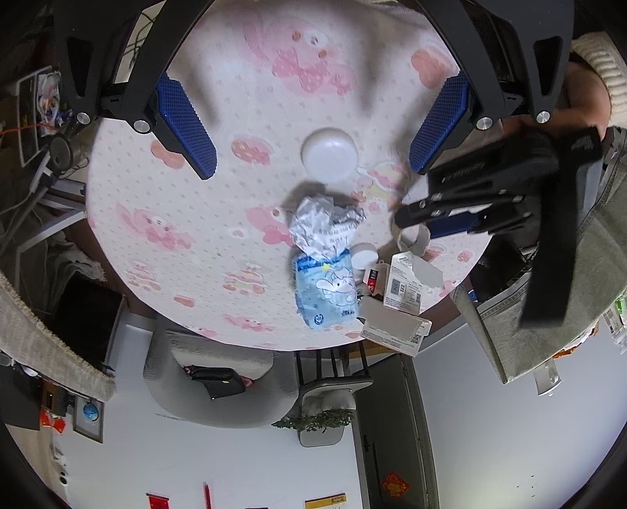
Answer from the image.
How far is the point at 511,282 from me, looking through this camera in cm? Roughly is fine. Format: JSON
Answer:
{"answer_cm": 100}
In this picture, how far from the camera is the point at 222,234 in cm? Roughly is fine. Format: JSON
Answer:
{"answer_cm": 21}
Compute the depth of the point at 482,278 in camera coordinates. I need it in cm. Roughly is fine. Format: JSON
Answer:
{"answer_cm": 118}
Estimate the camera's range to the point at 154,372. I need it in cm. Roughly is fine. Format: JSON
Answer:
{"answer_cm": 71}
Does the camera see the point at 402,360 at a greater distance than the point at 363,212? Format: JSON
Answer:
{"answer": true}
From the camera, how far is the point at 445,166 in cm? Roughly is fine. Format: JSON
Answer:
{"answer_cm": 12}
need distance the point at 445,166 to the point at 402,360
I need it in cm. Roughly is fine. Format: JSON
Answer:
{"answer_cm": 262}
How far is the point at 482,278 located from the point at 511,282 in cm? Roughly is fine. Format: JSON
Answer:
{"answer_cm": 20}
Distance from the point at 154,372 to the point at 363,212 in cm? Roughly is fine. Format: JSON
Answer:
{"answer_cm": 102}
